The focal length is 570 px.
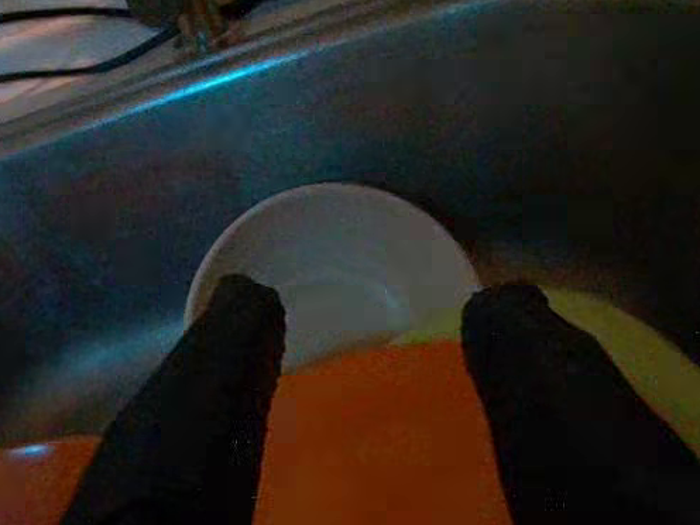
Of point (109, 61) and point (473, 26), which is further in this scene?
point (109, 61)

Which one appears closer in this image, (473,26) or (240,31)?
(473,26)

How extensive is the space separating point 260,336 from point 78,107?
1.010 ft

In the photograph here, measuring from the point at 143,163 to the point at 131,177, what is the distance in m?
0.012

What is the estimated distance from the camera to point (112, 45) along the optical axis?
14.49 inches

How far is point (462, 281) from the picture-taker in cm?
31.2

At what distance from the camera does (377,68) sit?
0.304 metres

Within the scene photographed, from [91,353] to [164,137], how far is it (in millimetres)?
161

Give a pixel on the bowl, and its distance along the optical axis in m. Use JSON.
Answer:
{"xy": [335, 256], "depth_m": 0.342}

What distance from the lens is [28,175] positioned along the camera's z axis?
0.326m

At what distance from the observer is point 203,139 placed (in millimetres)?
325

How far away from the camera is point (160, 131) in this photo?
0.322 meters

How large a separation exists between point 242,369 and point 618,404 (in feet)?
0.153

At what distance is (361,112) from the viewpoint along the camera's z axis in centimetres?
31.8

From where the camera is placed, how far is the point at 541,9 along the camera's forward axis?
265 millimetres

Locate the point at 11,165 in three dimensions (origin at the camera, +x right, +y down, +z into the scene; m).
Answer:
(-0.197, -0.056, 0.323)

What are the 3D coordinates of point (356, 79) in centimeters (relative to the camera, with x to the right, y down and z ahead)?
(0.3, -10.0, 30.8)

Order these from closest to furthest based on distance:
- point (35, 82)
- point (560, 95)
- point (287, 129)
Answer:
point (560, 95), point (287, 129), point (35, 82)

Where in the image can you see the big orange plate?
(384, 489)
